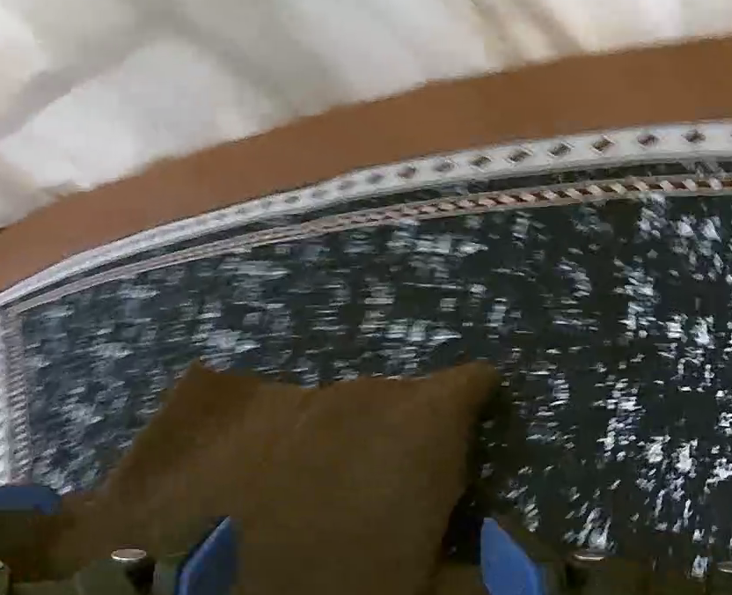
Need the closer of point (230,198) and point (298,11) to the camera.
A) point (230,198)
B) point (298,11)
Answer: B) point (298,11)
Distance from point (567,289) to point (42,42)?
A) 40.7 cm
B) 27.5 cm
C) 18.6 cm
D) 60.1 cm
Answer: A) 40.7 cm
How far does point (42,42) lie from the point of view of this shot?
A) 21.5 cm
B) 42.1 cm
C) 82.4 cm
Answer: B) 42.1 cm
